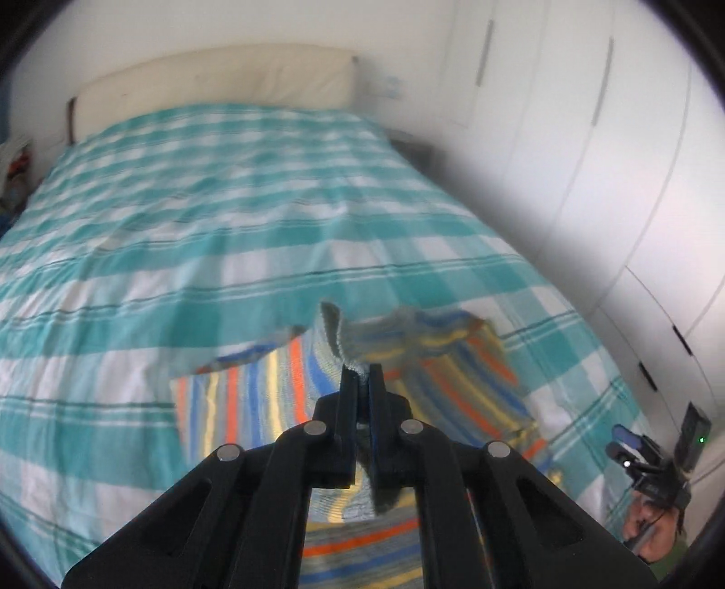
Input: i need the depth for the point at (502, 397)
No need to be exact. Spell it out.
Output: thirty centimetres
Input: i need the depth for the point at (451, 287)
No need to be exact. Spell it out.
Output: forty-two centimetres
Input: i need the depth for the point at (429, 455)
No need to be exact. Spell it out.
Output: six centimetres
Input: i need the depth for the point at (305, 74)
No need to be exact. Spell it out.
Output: one hundred two centimetres
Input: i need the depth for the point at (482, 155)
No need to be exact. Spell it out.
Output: one hundred twenty-seven centimetres
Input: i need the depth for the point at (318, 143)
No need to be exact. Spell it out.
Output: ninety-five centimetres
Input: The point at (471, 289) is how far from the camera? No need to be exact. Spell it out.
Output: forty-three centimetres
